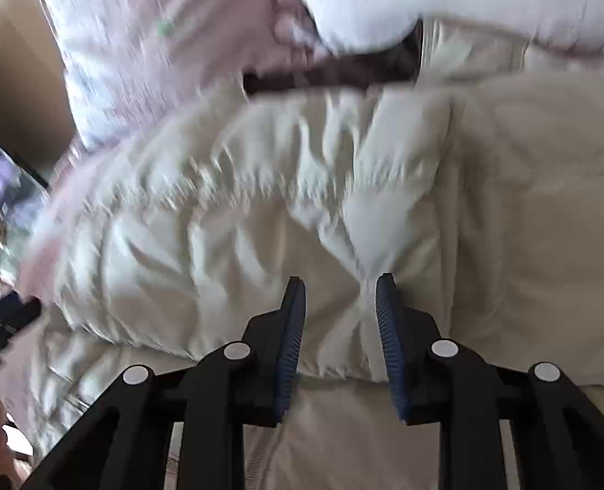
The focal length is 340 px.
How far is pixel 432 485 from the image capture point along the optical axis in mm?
105

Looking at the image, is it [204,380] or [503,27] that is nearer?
[204,380]

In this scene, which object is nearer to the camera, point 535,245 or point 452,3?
point 535,245

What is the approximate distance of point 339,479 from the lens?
12.1 centimetres

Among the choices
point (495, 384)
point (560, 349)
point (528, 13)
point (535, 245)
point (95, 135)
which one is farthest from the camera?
point (95, 135)

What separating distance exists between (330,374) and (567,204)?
142 mm

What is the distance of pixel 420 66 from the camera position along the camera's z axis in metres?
0.230

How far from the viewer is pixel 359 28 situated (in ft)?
0.864

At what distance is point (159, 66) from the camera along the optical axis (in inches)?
13.19

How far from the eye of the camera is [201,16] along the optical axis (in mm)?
294

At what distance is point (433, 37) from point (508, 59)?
0.063 meters

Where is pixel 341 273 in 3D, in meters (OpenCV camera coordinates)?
(0.017, 0.013, 0.149)

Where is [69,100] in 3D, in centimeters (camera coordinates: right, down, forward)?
(-41.6, -23.0, 45.1)

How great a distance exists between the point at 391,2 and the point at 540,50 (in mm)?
133

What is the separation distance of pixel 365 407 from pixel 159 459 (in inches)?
4.10

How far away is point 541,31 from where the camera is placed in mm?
177

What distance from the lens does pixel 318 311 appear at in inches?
5.86

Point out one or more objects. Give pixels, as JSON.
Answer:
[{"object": "folded jacket", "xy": [399, 193]}]
